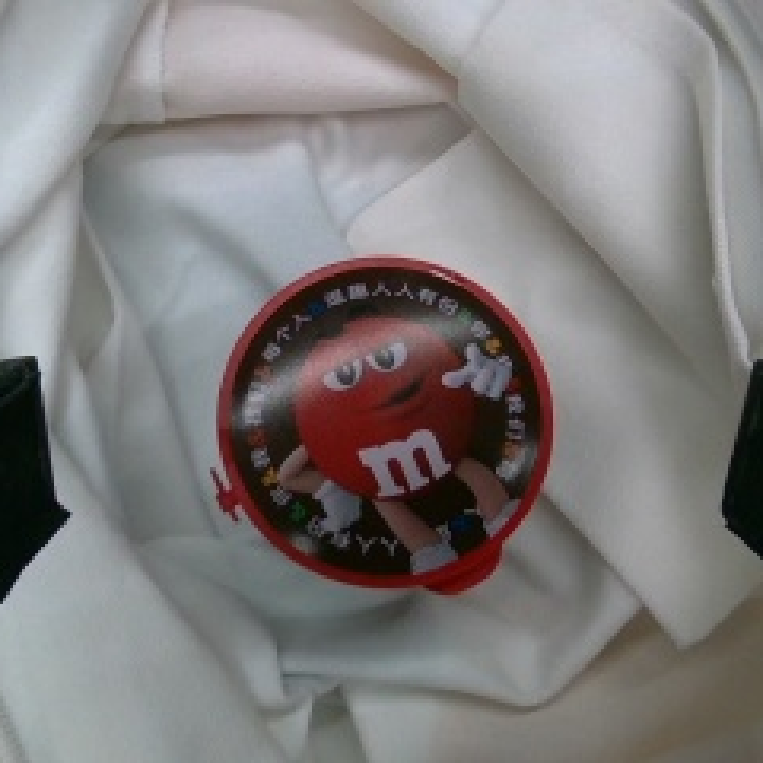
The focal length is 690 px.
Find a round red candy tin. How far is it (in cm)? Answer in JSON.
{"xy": [383, 395], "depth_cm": 13.0}
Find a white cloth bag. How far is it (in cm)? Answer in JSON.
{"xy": [74, 166], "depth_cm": 18.6}
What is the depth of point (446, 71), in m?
0.20
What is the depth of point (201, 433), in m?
0.21
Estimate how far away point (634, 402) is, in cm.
19.1
